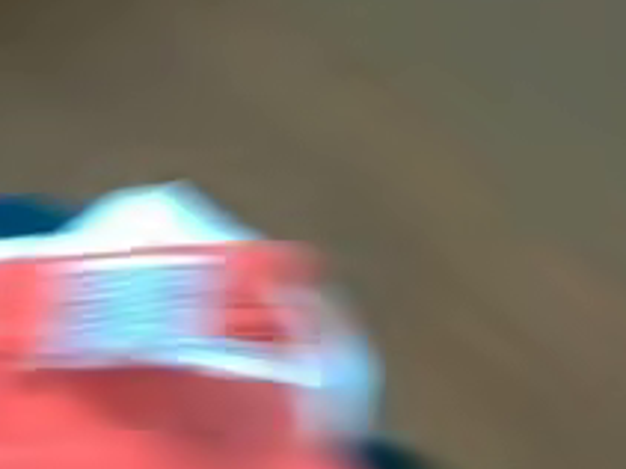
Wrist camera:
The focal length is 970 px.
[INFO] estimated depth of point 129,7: 0.53 m
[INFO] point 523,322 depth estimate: 0.52 m
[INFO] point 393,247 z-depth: 0.51 m
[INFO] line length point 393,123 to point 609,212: 0.12 m
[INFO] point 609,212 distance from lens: 0.51 m
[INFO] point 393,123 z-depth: 0.54 m
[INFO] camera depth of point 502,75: 0.49 m
